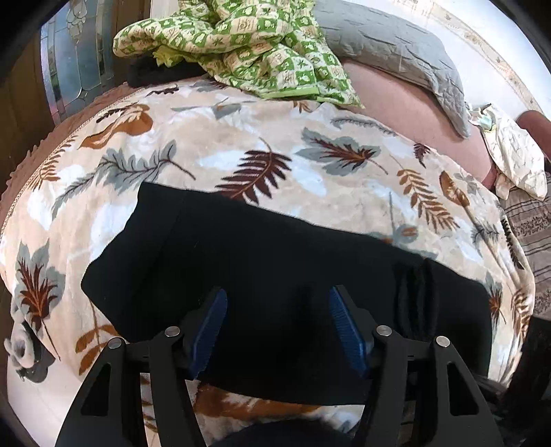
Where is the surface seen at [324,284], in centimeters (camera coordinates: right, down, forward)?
(3.5, 3.9, 15.8)

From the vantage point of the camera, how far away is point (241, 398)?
0.397ft

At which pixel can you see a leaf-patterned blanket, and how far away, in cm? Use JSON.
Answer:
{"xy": [241, 144], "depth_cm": 27.1}

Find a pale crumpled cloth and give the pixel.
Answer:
[512, 158]

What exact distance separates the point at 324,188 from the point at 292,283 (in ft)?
0.479

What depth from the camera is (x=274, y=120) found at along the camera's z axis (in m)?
0.329

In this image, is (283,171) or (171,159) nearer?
(171,159)

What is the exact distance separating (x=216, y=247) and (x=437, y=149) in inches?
28.09

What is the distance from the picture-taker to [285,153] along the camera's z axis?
0.280 metres

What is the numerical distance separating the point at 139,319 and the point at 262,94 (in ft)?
1.471

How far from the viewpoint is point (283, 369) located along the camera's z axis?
0.412ft

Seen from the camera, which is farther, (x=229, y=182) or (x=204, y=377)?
(x=229, y=182)

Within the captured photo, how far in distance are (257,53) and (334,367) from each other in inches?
22.09

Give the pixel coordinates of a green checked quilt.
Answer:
[248, 44]

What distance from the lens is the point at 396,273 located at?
0.172 metres

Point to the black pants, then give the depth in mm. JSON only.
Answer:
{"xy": [262, 261], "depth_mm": 159}

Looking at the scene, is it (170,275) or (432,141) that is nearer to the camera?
(170,275)

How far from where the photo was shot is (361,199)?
0.247m

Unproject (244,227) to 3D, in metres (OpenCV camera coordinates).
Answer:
(-0.028, -0.005, 0.172)

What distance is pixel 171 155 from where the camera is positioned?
0.203 m

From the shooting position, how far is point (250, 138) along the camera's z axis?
0.285 metres

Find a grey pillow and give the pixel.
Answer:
(396, 47)
